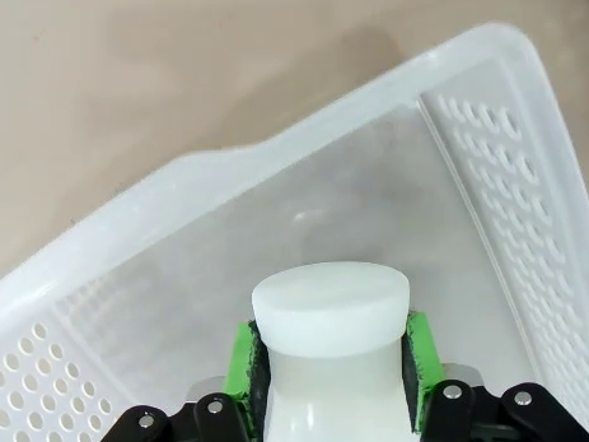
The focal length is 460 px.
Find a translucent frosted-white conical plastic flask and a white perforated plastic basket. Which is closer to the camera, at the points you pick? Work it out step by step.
Translucent frosted-white conical plastic flask: pixel (330, 319), depth ≈ 12.3 cm
White perforated plastic basket: pixel (436, 173), depth ≈ 16.7 cm
Depths: 12.3 < 16.7
Closer to the camera: translucent frosted-white conical plastic flask
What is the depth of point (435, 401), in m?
0.10
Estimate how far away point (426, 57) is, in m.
0.09
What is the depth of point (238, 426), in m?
0.09
